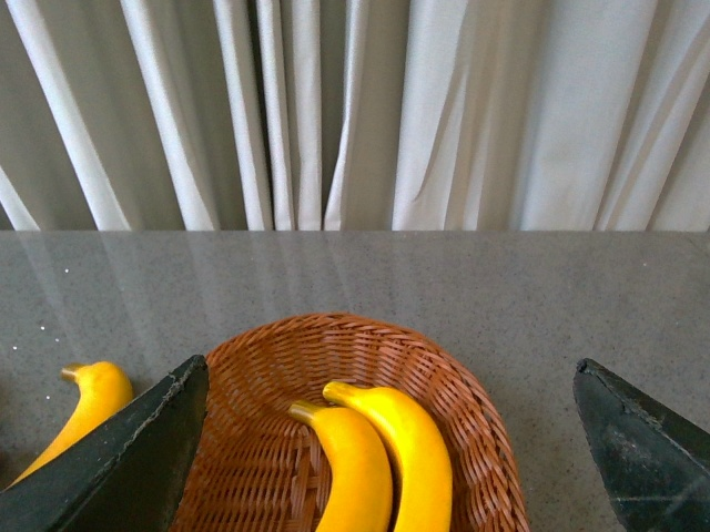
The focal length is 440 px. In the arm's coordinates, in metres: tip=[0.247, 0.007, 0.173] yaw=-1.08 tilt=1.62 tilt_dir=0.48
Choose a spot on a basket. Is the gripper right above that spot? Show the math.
Basket: pixel (256, 366)
Going straight down, the gripper lands: below the image
Offset right in the image ≈ -0.094 m
Offset up in the image ≈ 0.211 m
Image right, in the arm's axes = (cos(yaw), sin(yaw)) = (cos(-1.08), sin(-1.08)) = (0.471, -0.882)
Image up, in the arm's axes = (-sin(yaw), cos(yaw)) = (0.882, 0.471)
Move = offset right × image right + offset up × image up = -0.094 × (0.471, -0.882) + 0.211 × (0.882, 0.471) = (0.142, 0.182) m
Target = tip + move = (0.247, 0.007) + (0.142, 0.182) = (0.389, 0.189) m
Distance to move = √(0.142² + 0.182²) = 0.231 m
Lined up (within 0.02 m)? 0.231 ≥ 0.02, so no
